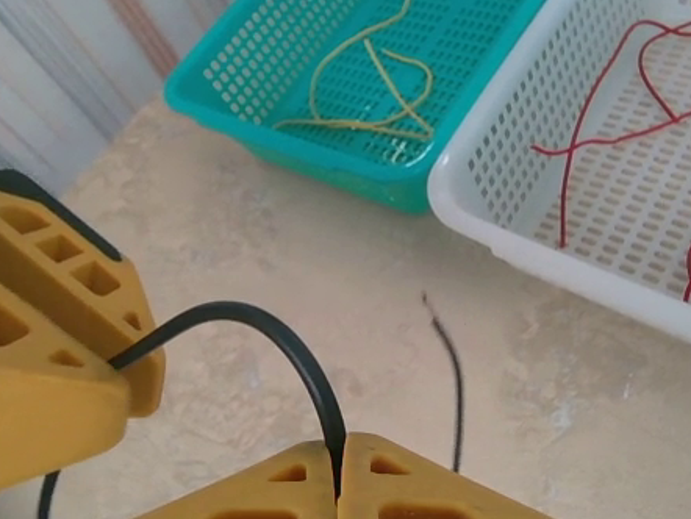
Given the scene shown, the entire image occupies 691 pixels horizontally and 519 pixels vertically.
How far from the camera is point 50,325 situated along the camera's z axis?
0.399 ft

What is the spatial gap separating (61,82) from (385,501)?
2.347ft

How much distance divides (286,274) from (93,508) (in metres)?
0.230

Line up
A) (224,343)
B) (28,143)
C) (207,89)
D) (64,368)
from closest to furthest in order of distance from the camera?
(64,368), (224,343), (207,89), (28,143)

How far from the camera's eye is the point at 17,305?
12.1cm

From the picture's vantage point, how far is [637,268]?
1.387 feet

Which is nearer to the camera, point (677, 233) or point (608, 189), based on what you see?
point (677, 233)

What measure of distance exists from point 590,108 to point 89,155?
560 mm

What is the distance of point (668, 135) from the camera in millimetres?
467

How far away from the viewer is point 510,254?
0.348 meters

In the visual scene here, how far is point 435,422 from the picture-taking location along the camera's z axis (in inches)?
16.42

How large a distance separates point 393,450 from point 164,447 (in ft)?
1.380

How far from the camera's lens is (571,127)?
48.2 cm

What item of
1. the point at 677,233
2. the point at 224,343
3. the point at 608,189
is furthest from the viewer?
the point at 224,343

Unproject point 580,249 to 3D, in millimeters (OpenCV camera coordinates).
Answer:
(168, -7, 442)

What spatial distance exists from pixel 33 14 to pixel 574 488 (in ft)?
2.139

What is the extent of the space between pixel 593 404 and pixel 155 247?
1.291 ft

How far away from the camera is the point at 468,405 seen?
0.417 m

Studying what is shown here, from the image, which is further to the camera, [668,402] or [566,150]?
[566,150]

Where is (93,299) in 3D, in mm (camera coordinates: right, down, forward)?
(-57, 9, 137)

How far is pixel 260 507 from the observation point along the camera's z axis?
7.3 centimetres

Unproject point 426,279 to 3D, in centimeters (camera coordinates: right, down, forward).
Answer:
(6.2, 1.5, 47.4)

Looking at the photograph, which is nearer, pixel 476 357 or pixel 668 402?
pixel 668 402
